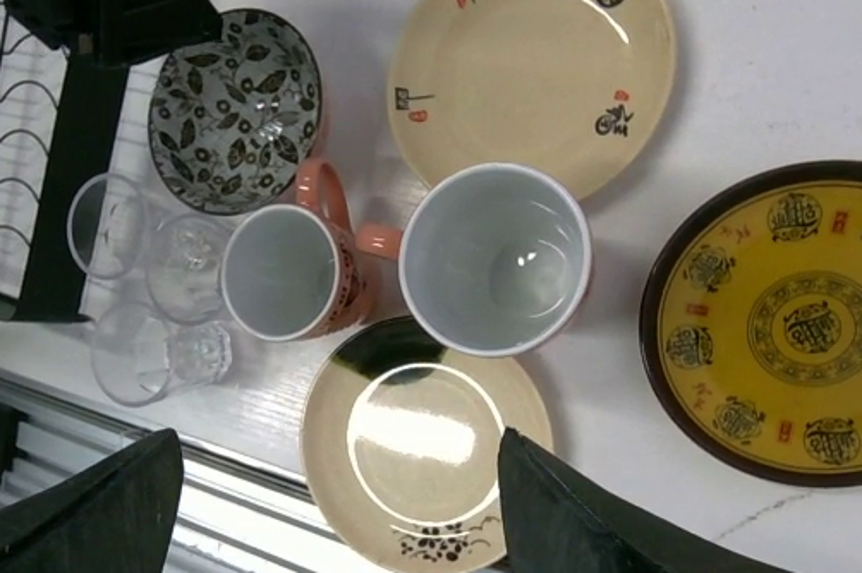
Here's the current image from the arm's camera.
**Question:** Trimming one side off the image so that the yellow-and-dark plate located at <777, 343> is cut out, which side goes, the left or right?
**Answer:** right

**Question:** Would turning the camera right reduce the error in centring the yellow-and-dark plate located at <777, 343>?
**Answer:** yes

